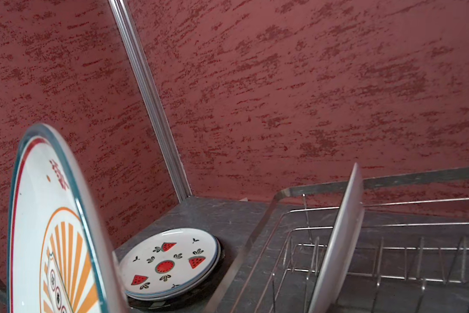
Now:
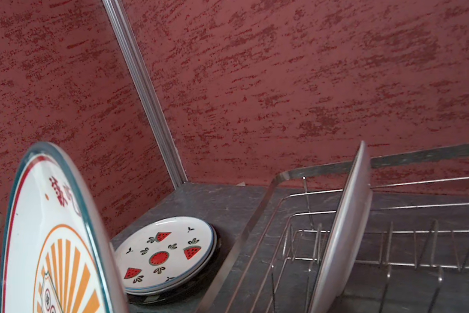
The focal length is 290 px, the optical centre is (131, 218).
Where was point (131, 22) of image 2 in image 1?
[143, 44]
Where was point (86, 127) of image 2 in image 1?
[96, 140]
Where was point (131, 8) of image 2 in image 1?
[143, 32]
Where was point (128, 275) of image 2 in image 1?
[134, 282]
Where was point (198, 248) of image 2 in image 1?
[203, 258]
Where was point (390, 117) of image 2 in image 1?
[384, 142]
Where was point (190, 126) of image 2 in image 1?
[196, 142]
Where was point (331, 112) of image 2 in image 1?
[330, 135]
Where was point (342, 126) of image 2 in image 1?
[340, 148]
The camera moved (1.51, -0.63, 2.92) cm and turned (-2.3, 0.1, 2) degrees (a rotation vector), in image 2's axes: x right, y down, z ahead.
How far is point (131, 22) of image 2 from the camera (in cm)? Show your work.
In image 1: (143, 44)
Lens distortion: small, but non-square pixels can throw off triangulation
Estimated depth ≈ 75.1 cm
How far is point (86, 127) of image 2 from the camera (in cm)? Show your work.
In image 1: (96, 140)
Lens distortion: small, but non-square pixels can throw off triangulation
Estimated depth ≈ 76.8 cm
